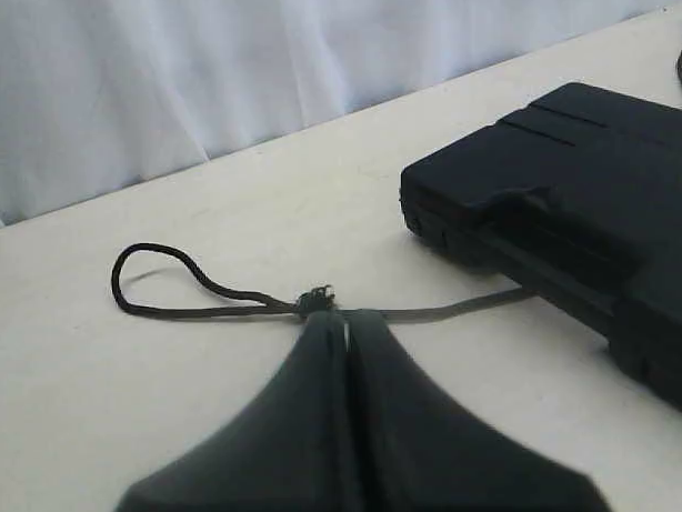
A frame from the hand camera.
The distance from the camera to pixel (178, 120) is 61.8 cm.
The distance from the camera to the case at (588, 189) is 36.2 cm.
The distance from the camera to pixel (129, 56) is 56.4 cm.
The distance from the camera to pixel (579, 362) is 33.0 cm.
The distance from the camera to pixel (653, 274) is 29.3 cm.
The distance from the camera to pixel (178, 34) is 57.3 cm.
